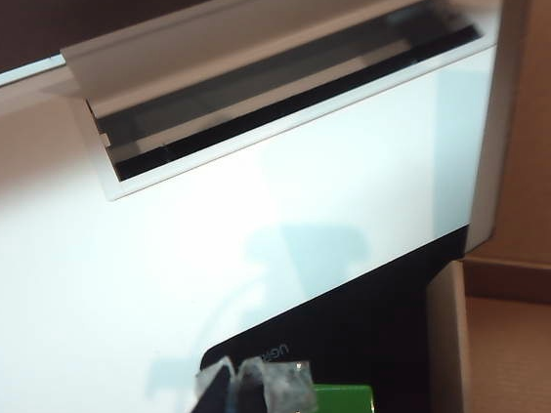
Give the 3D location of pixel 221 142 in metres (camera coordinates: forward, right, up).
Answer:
(0.382, -0.047, 0.056)

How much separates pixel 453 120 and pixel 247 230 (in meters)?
0.209

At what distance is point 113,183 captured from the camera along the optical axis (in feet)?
1.191

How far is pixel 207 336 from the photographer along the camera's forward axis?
0.309 m

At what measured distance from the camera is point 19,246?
1.108 ft

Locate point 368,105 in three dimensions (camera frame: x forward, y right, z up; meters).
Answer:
(0.401, 0.084, 0.091)

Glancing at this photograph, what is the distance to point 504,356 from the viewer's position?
0.980 feet

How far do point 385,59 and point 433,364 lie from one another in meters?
0.282

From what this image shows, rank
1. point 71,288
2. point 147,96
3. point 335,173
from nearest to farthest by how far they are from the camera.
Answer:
1. point 71,288
2. point 335,173
3. point 147,96

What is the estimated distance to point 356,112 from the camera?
1.304 ft

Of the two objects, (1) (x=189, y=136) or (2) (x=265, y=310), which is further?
(1) (x=189, y=136)

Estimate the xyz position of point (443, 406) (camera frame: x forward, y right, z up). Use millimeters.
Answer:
(263, 99, -118)

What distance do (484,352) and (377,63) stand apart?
27.0 centimetres

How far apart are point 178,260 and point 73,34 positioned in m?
0.212

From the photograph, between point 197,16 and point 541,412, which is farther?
point 197,16

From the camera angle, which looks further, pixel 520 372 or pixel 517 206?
pixel 520 372

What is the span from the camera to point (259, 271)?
330 millimetres

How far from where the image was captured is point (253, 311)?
31.7cm

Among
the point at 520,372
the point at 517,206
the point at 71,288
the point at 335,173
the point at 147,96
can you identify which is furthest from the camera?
the point at 147,96

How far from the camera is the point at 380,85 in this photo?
41.3cm

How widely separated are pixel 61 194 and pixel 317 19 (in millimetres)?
291

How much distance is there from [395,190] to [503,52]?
136 millimetres

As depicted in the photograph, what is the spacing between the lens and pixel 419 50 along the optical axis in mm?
432
